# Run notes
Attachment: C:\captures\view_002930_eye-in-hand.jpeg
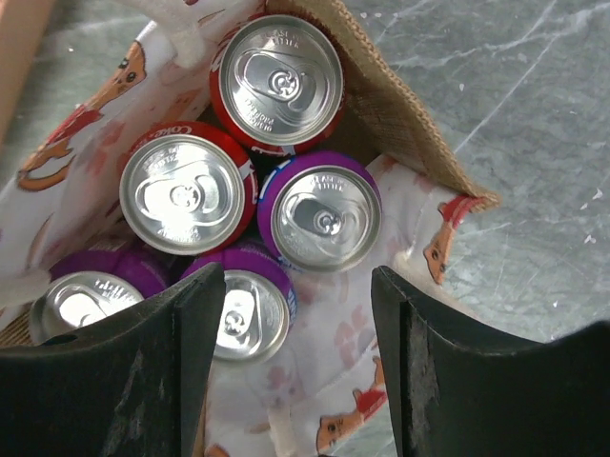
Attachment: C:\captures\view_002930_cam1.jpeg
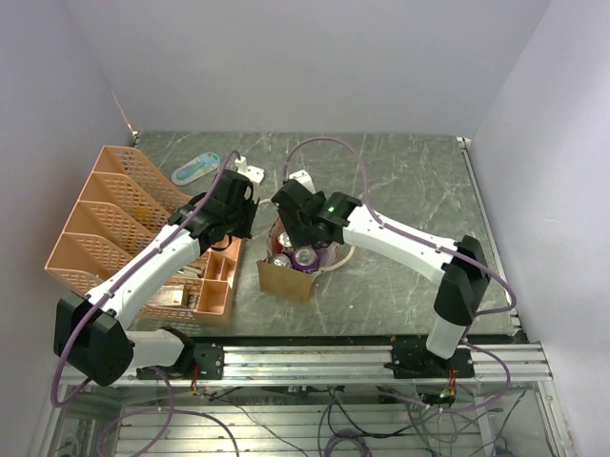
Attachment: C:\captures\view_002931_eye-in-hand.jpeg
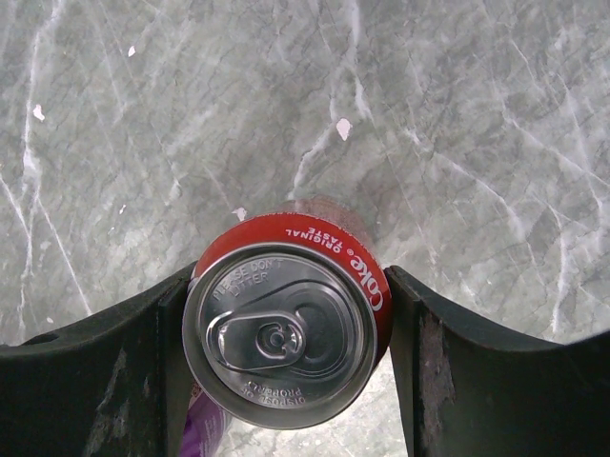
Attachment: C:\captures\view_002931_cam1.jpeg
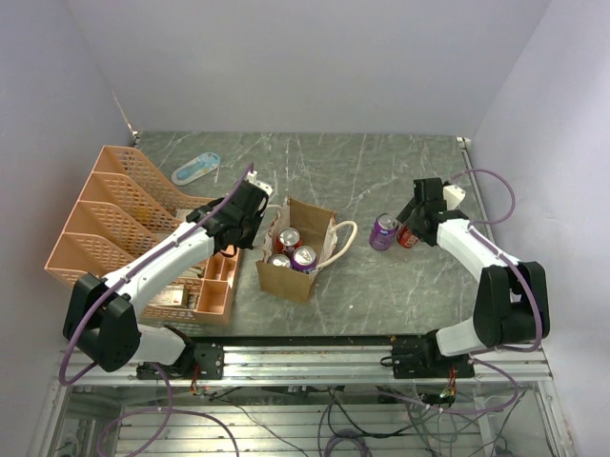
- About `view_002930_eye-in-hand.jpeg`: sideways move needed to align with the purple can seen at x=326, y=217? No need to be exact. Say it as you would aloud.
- One centimetre right
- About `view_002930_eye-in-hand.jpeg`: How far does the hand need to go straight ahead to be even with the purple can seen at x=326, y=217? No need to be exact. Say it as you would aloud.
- Four centimetres
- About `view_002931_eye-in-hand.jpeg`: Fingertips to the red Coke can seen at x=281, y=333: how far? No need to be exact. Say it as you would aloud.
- Four centimetres
